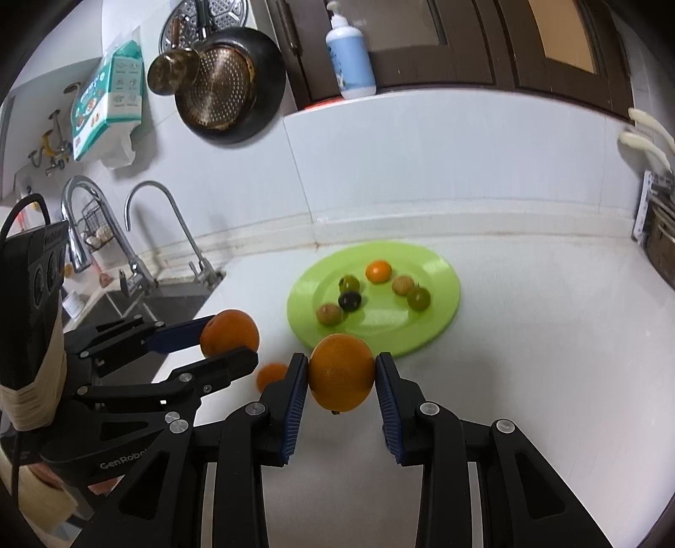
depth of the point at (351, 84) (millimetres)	299
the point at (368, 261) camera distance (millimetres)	378
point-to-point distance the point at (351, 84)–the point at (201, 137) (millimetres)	275
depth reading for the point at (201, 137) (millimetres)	358
